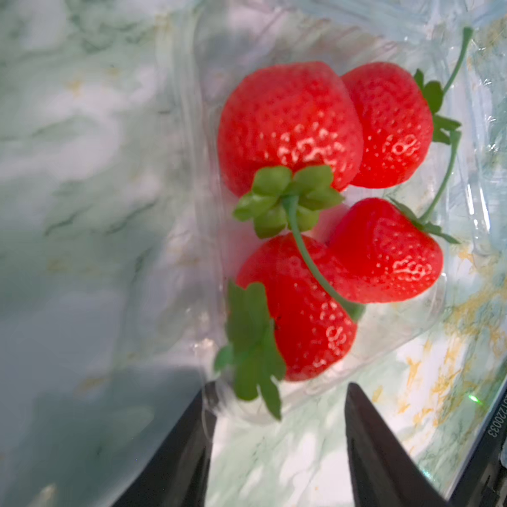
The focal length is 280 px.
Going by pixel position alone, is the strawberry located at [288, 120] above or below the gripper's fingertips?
above
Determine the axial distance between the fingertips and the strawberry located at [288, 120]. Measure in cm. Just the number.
1.5
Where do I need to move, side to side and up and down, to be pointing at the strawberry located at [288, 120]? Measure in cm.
right by 0.4, up by 8.1
